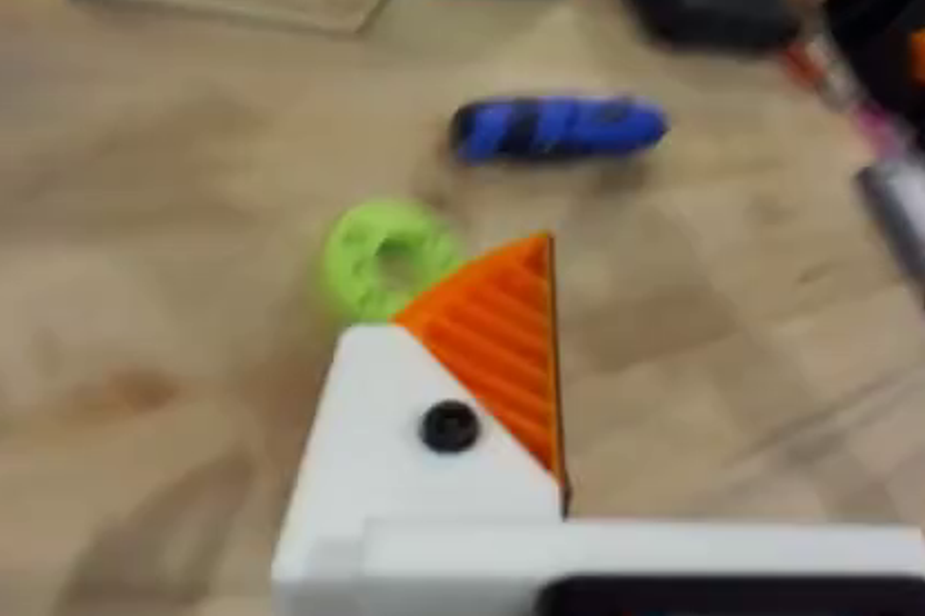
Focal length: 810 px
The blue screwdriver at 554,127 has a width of 0.05 m.
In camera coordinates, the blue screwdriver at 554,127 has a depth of 0.59 m.
